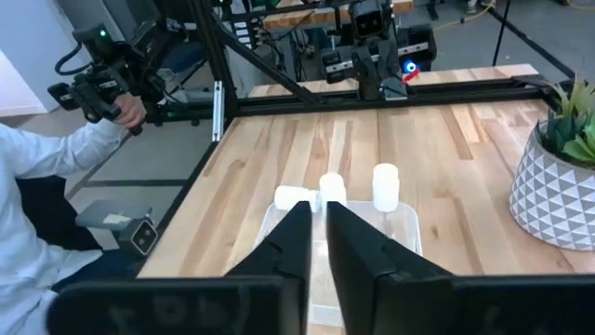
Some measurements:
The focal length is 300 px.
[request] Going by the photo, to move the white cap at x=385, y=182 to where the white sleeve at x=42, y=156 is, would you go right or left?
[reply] left
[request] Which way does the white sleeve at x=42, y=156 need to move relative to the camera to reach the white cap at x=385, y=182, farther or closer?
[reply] closer
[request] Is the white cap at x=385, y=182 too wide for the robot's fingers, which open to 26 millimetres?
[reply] yes
